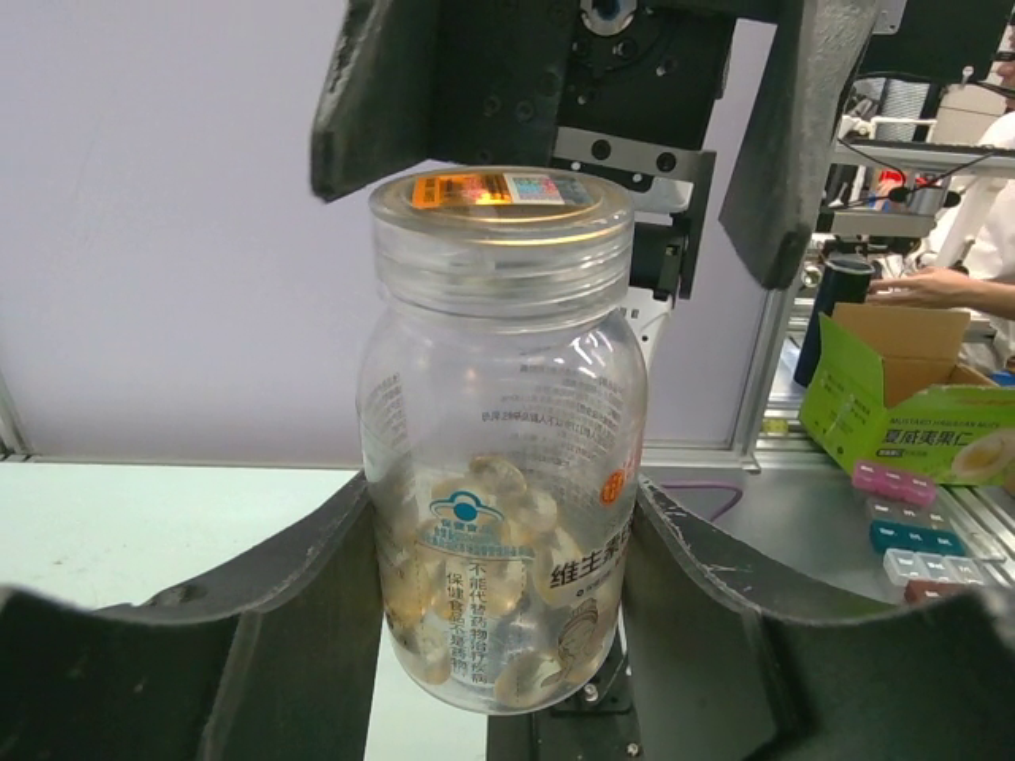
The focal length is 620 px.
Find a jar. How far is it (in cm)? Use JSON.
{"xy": [501, 395], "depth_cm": 9.4}
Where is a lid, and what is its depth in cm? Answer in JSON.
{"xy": [524, 246], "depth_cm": 8.4}
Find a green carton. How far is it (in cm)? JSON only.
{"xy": [893, 400], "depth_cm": 77.8}
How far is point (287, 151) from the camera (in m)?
0.69
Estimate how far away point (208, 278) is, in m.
0.76
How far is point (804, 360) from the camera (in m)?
1.00
